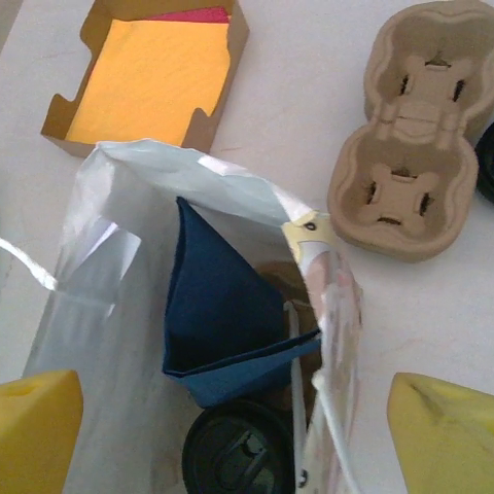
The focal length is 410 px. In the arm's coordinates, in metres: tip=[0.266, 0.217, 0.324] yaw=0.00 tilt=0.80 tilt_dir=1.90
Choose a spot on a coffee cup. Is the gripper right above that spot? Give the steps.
Coffee cup: at (234, 458)
Where the gripper would land: (335, 370)
Error right in the image ≈ -0.065 m
Error up in the image ≈ -0.059 m
Image right, in the arm's axes = (cos(yaw), sin(yaw)) = (cos(0.00), sin(0.00)) = (1.000, 0.000)
Image up, in the arm's axes = (-sin(yaw), cos(yaw)) = (0.000, 1.000)
Move = error right × image right + error up × image up = -0.065 × (1.000, 0.000) + (-0.059) × (0.000, 1.000) = (-0.065, -0.059) m
Target = tip + move = (0.266, 0.217) + (-0.065, -0.059) = (0.201, 0.158) m
Length of the move = √((-0.065)² + (-0.059)²) = 0.088 m
Lined up (within 0.02 m)? 0.088 ≥ 0.02, so no
